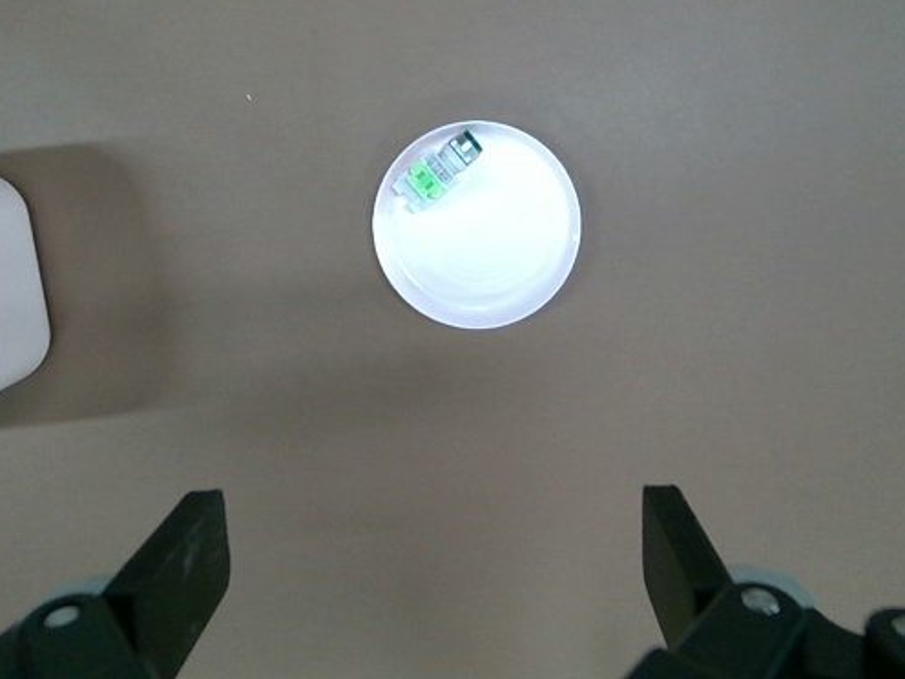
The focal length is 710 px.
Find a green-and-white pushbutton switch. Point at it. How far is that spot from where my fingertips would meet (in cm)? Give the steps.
Where the fingertips would meet: pixel (435, 501), depth ≈ 16.4 cm
Green-and-white pushbutton switch: pixel (431, 176), depth ≈ 61.1 cm
Ahead = object depth − fingertip depth = 61.1 − 16.4 = 44.7 cm
Right of the fingertips ≈ -3.3 cm
Down from the fingertips ≈ -11.8 cm
Distance = √(ahead² + right² + down²) = √(44.7² + (-3.3)² + (-11.8)²) = 46.3 cm
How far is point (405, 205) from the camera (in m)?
0.641
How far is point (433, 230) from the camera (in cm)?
64.4
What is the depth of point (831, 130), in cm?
62.6
